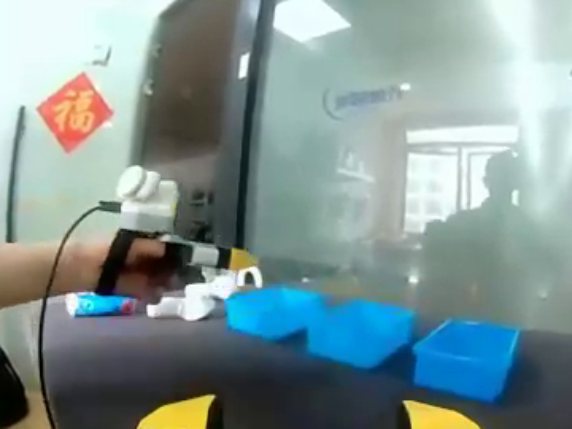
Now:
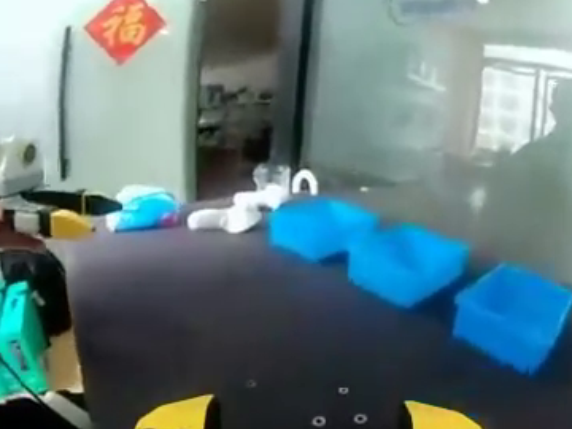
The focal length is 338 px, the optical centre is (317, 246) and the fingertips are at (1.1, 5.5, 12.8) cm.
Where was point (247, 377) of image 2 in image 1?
out of view
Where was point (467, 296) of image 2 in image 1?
[424, 345]
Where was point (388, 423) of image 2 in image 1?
out of view
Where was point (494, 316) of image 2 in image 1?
[452, 357]
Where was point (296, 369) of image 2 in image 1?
[281, 425]
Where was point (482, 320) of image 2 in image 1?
[441, 361]
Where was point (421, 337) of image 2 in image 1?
[387, 390]
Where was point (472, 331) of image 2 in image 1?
[432, 376]
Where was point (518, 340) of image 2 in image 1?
[478, 372]
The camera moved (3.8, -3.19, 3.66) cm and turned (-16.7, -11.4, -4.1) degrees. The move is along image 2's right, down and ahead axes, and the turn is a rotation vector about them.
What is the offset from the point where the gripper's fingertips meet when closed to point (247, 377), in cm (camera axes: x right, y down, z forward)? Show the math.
In image 1: out of view, so can't triangulate
Depth: about 27.6 cm
Right of the camera: about -6.1 cm
Down from the camera: about 11.5 cm
Offset = (right, down, depth) - fingertips = (-6.1, 11.5, 27.6) - (1.1, 5.5, 12.8) = (-7.2, 6.0, 14.8) cm
Would the fingertips close on that exact spot? no
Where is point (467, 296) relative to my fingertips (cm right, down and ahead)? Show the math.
In image 1: (424, 345)
Lens distortion: too large to triangulate
Depth: about 34.4 cm
Right of the camera: about 16.6 cm
Down from the camera: about 5.5 cm
Offset = (right, down, depth) - fingertips = (16.6, 5.5, 34.4) - (1.1, 5.5, 12.8) = (15.5, 0.0, 21.6) cm
Would the fingertips close on that exact spot? no
